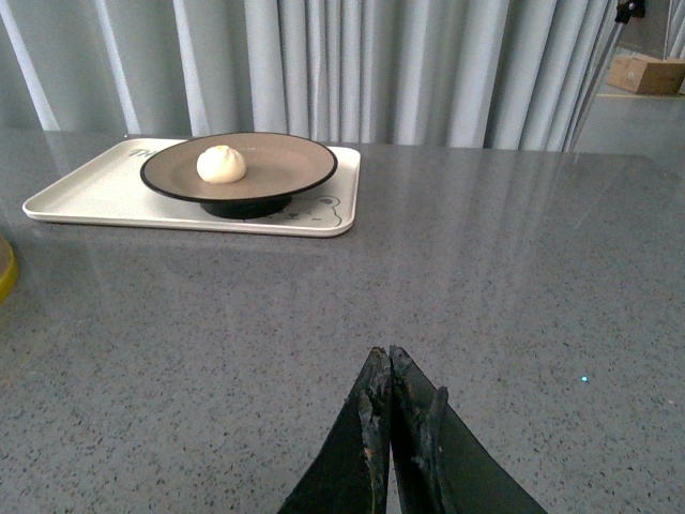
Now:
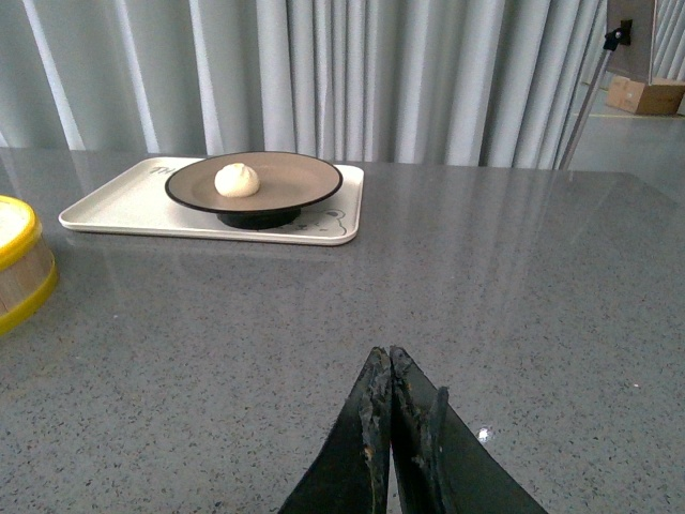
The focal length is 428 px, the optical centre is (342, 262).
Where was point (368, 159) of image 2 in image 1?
[365, 140]
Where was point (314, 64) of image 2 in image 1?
[306, 36]
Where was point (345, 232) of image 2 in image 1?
[340, 222]
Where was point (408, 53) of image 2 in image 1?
[408, 23]
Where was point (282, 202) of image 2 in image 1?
[270, 189]
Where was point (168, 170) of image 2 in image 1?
[148, 153]
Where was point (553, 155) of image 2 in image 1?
[563, 137]
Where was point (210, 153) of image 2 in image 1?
[195, 134]
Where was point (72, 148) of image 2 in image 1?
[45, 128]
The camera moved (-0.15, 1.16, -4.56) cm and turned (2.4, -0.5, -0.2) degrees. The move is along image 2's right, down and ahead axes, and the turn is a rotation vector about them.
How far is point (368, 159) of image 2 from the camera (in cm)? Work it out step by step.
Same point in image 1: (365, 140)
Lens distortion: small
Corrected for the turn = (365, 140) rotated by (-2.4, 0.5, 0.2) degrees = (369, 159)
Parallax in x = 369 - 368 = 1 px, too small to triangulate
Depth ≈ 79.6 cm
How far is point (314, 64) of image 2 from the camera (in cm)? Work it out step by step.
Same point in image 1: (306, 36)
Lens distortion: small
Corrected for the turn = (306, 36) rotated by (-2.4, 0.5, 0.2) degrees = (311, 58)
Parallax in y = 58 - 64 = -6 px, too small to triangulate
Depth ≈ 70.1 cm
